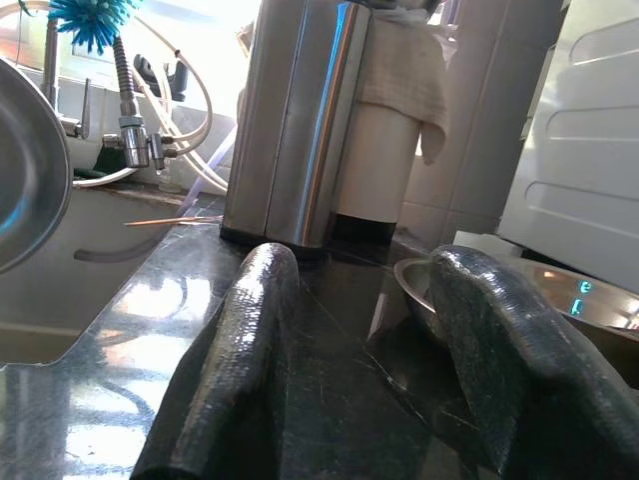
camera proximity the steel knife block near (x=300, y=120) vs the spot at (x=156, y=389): The spot at (x=156, y=389)
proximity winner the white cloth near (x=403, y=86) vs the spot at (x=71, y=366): The spot at (x=71, y=366)
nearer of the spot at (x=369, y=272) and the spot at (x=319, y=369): The spot at (x=319, y=369)
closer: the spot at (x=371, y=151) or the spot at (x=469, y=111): The spot at (x=371, y=151)
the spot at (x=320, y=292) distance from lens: 32 centimetres
